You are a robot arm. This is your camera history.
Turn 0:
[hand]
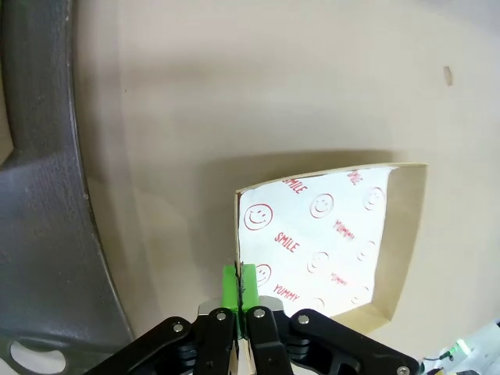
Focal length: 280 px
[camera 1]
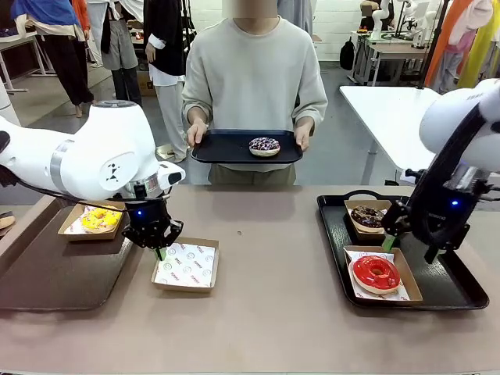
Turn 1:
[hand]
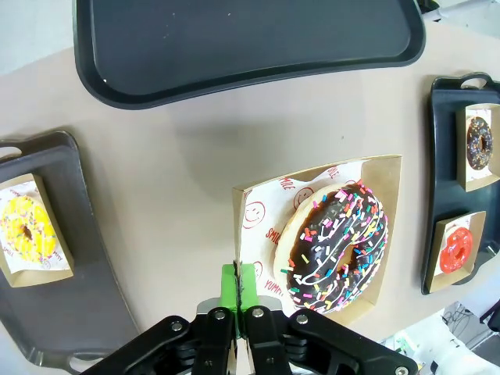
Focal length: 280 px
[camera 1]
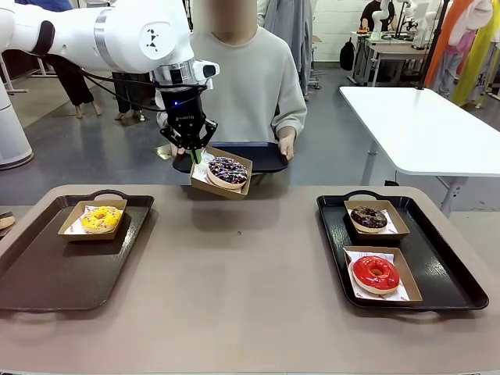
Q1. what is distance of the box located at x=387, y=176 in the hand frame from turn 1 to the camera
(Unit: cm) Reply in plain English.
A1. Somewhere near 18.3 centimetres.

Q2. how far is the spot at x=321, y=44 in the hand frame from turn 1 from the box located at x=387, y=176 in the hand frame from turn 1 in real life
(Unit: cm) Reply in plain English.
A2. About 21.9 centimetres, straight-line.

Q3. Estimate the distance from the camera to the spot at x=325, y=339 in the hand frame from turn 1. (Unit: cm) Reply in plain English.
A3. It's roughly 8.4 centimetres from the lens.

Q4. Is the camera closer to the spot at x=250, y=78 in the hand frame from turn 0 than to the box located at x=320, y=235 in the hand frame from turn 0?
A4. Yes.

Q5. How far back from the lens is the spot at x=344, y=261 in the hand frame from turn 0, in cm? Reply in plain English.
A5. About 20.0 centimetres.

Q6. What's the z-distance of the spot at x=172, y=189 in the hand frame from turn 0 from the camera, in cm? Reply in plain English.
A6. About 17.6 centimetres.

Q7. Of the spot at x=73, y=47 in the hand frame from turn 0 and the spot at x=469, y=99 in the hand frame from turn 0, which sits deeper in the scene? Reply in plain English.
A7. The spot at x=469, y=99 in the hand frame from turn 0, by depth.

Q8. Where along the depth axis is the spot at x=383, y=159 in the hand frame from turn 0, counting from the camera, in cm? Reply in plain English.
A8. Roughly 18.9 centimetres from the viewpoint.

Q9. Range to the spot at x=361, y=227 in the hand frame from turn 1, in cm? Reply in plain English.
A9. The camera is 16.9 centimetres from the spot at x=361, y=227 in the hand frame from turn 1.

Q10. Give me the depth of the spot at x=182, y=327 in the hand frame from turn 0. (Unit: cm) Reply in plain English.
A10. It's 8.9 centimetres away.

